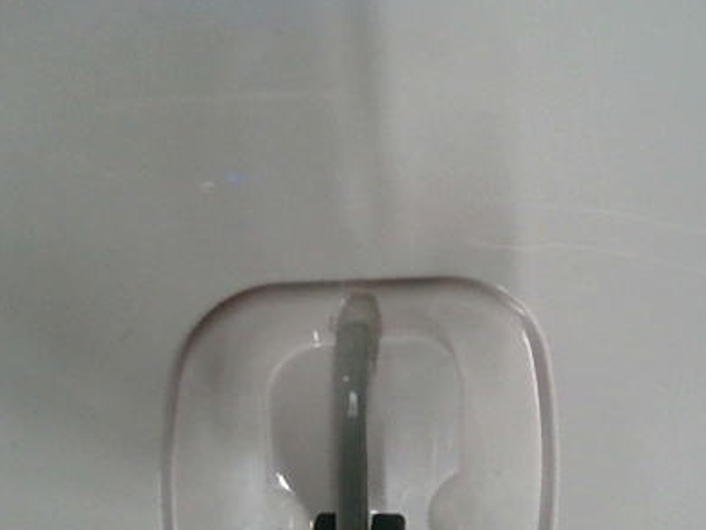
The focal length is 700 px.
From the camera's point of view, is the spot at pixel (x=554, y=520) more than 3 inches away? (yes/no)
Answer: yes
From the camera's point of view, is the spot at pixel (x=357, y=231) more than 10 inches away? (yes/no)
Answer: no
From the camera's point of view, is the spot at pixel (x=154, y=376) more than 10 inches away? (yes/no)
Answer: no
